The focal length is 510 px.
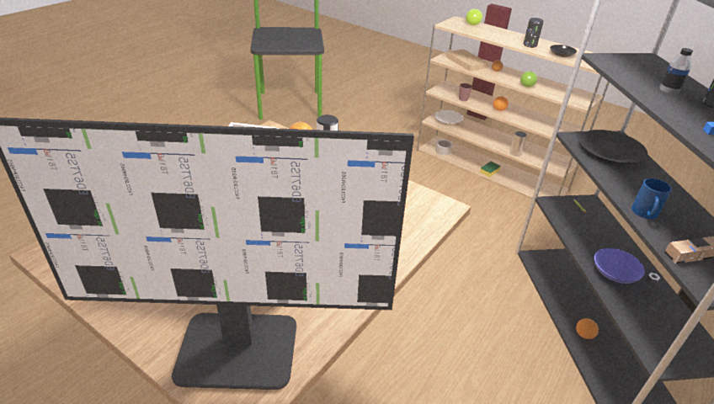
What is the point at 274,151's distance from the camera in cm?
71.1

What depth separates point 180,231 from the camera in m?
0.801

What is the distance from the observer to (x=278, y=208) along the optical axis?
773 mm

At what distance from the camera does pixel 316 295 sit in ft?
2.926

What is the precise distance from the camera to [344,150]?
0.709m

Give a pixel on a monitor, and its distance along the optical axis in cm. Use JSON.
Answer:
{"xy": [215, 226], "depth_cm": 79.6}

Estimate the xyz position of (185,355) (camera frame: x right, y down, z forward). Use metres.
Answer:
(-0.329, 0.295, 0.969)

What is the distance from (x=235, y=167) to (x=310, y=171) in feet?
0.353

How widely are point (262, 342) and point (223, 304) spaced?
0.143 m

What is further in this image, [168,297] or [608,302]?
[608,302]

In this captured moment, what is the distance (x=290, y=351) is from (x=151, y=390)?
3.253 ft

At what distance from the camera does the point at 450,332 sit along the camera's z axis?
1.968 metres

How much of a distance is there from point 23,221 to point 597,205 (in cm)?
258.6

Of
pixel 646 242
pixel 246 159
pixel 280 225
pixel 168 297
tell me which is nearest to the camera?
pixel 246 159

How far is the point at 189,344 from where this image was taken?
0.989 metres

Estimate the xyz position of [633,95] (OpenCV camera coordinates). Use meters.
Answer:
(0.823, -0.317, 1.503)

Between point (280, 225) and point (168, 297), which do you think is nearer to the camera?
point (280, 225)

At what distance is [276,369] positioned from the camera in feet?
3.127
